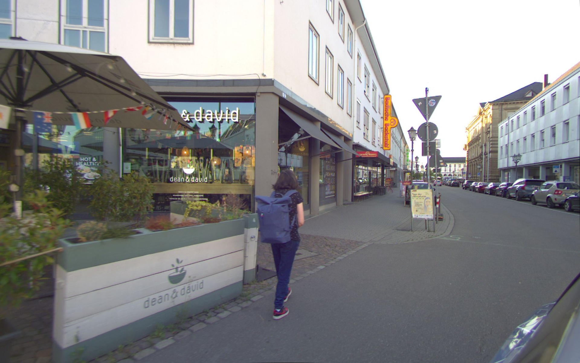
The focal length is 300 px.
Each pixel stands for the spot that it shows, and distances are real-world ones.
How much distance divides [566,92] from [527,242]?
3365 cm

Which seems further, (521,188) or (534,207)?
(521,188)

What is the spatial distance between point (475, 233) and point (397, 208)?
23.0ft

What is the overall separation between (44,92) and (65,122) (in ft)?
6.82

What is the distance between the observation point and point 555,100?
33083mm

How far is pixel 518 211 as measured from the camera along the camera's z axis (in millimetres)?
14651

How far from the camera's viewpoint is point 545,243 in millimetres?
7040

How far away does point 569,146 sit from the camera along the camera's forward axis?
29.6m

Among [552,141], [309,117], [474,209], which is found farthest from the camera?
[552,141]

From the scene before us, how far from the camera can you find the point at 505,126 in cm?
5332

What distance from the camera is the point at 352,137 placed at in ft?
60.7

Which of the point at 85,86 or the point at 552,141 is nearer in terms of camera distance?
the point at 85,86

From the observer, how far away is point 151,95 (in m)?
4.65

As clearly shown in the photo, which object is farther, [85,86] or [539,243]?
[539,243]

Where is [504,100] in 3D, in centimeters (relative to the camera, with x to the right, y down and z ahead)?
(4395, -1506, 6032)

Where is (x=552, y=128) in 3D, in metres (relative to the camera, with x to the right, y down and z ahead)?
(29.89, -5.36, 33.70)

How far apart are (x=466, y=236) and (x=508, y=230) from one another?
6.14ft

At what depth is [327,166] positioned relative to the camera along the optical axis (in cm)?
1513

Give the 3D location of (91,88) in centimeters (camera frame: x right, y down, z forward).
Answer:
(-359, -159, 552)

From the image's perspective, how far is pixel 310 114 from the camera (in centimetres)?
1168

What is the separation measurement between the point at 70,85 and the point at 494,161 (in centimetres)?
7293

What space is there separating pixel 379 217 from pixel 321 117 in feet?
15.2

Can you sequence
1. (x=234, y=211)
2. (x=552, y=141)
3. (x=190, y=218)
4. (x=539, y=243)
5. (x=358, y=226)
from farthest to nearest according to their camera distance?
(x=552, y=141), (x=358, y=226), (x=539, y=243), (x=190, y=218), (x=234, y=211)
